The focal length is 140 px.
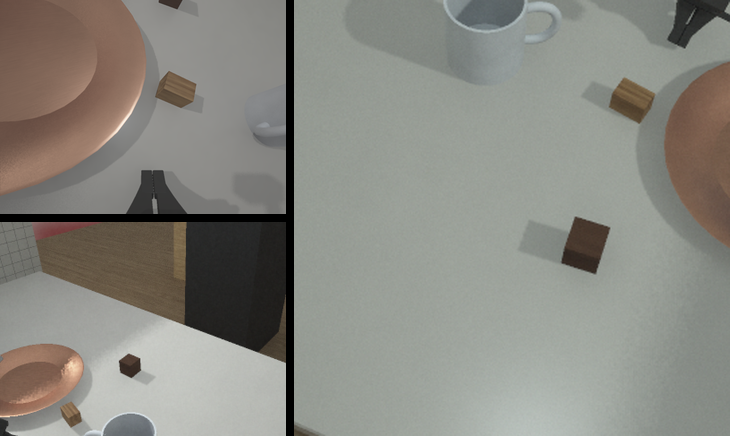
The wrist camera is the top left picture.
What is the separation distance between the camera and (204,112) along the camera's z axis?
179 mm

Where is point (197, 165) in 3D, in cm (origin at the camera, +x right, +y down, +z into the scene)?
(6.2, 6.6, 15.4)

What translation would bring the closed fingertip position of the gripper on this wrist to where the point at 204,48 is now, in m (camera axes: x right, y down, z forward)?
(0.089, -0.154, 0.088)

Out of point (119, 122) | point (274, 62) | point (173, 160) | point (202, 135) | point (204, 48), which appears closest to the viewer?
point (119, 122)

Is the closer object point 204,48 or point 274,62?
point 204,48

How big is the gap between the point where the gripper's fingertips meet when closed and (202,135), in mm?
81

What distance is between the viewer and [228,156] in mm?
169

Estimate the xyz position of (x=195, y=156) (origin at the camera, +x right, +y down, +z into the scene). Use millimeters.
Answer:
(60, 56, 156)

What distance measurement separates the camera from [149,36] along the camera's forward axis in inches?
7.43

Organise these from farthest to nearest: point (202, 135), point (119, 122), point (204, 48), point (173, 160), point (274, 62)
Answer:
point (274, 62) → point (204, 48) → point (202, 135) → point (173, 160) → point (119, 122)

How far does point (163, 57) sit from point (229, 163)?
0.521ft

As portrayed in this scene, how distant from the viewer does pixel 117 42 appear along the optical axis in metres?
0.156

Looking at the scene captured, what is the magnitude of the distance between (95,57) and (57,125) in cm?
8.1

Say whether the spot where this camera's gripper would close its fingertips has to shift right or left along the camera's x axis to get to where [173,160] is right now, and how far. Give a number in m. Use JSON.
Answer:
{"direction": "right", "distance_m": 0.024}

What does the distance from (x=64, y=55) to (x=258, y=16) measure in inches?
15.75

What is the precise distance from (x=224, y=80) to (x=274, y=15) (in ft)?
0.943

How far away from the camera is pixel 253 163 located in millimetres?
178

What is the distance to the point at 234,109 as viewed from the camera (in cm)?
19.6

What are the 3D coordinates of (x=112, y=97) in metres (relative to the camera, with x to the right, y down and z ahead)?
(-0.029, -0.009, 0.133)

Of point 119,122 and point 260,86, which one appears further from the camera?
point 260,86

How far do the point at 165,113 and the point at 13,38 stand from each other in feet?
0.562

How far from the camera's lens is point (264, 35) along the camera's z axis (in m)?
0.284

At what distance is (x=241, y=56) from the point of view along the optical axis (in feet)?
0.782

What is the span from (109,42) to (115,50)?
13 millimetres

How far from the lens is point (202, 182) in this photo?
0.489ft

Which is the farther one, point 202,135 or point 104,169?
point 202,135
